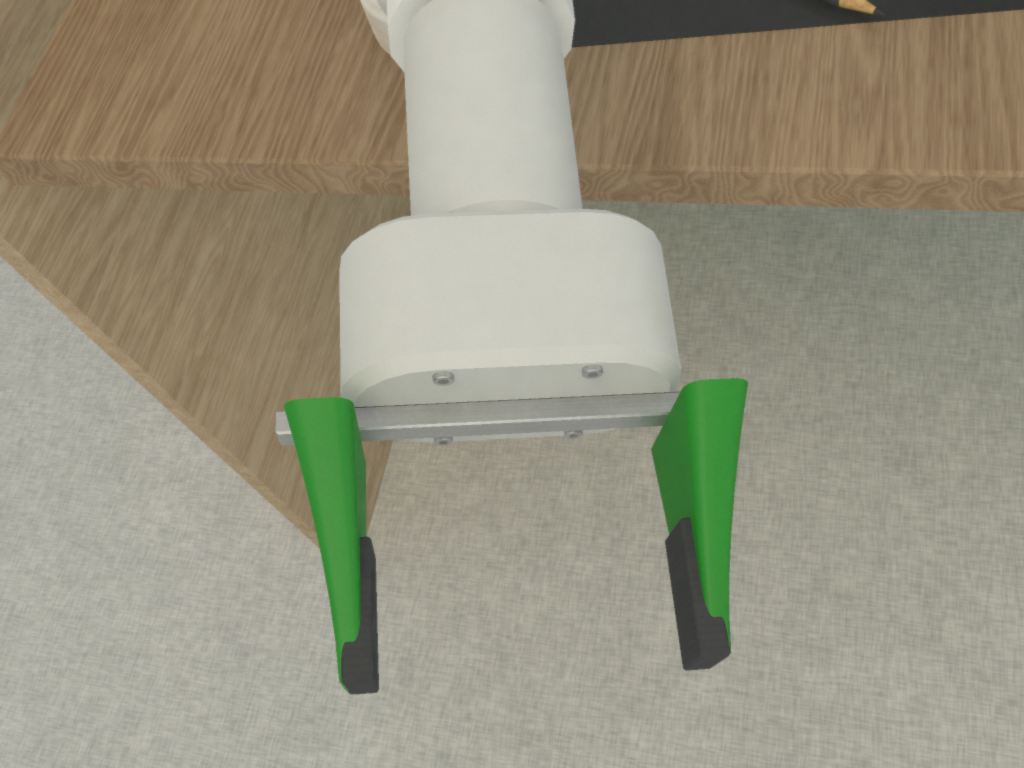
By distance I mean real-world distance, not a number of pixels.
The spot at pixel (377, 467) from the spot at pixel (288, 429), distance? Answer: around 109.5 centimetres
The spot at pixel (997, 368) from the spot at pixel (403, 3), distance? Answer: around 113.8 centimetres
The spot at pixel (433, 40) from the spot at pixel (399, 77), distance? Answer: around 31.8 centimetres
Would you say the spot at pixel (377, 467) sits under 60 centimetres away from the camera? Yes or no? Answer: no
